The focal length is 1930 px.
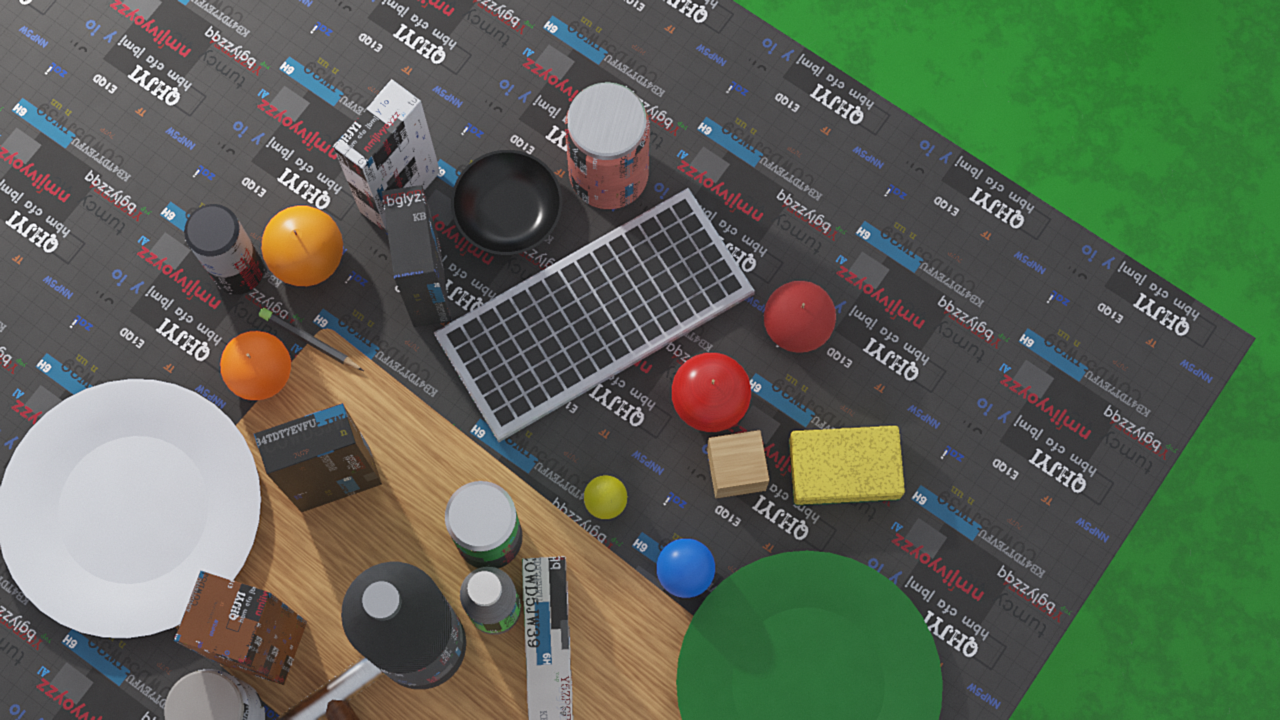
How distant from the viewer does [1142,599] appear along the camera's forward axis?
2.707m

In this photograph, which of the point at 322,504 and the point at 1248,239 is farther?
the point at 1248,239

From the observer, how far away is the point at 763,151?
2011 mm

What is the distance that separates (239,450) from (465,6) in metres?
0.531

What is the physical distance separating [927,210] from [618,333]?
13.68 inches

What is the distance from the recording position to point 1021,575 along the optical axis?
1897mm

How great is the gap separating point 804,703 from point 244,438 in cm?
61.3

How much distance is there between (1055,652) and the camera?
2.687 meters

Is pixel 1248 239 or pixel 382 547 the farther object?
pixel 1248 239

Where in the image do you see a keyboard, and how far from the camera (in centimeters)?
(593, 314), 194.7 centimeters

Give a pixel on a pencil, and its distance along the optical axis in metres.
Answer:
[307, 338], 1.947 metres

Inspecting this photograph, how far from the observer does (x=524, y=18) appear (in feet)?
6.723

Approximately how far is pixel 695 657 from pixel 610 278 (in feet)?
1.283

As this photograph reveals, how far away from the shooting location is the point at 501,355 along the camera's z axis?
1.938 metres

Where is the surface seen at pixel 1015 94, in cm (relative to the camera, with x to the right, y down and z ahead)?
(56.6, -40.0, 290.4)

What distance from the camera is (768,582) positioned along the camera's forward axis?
1882 mm

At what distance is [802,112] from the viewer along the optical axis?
2.022 m

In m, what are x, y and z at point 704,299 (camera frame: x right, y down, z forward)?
(0.065, -0.061, 1.951)
